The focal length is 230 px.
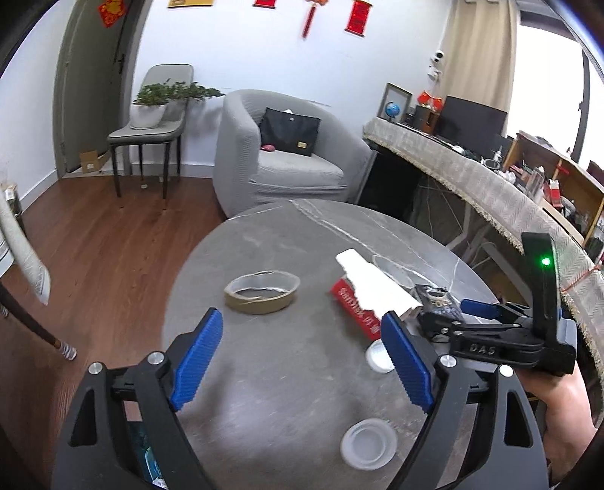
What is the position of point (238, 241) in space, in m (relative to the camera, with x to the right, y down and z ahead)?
(-0.071, -0.010, 0.258)

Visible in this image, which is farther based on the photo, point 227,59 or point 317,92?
point 317,92

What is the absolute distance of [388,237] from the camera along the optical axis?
358 mm

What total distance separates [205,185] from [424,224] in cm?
156.4

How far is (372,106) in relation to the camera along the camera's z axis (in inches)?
55.25

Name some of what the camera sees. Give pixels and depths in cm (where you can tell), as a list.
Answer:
- grey armchair (287, 158): 106.2 cm
- lid (370, 445)
- box (359, 313)
- plant (151, 124): 93.2 cm
- blue bin (147, 452)

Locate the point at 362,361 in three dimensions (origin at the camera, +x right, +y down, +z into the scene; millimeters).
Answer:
(53, 95, 176)

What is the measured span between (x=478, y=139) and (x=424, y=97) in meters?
0.609

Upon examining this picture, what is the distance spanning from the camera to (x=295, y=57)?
1.103 meters

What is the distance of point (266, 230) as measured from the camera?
0.953 ft

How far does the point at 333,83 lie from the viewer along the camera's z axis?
125.9cm

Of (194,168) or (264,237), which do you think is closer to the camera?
(264,237)

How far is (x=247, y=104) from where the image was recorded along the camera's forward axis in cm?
105.9

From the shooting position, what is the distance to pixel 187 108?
1.084 meters

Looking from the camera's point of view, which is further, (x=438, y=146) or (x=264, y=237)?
(x=438, y=146)

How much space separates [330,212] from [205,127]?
1.372m

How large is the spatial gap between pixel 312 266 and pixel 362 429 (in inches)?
6.93

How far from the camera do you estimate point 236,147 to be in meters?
0.798
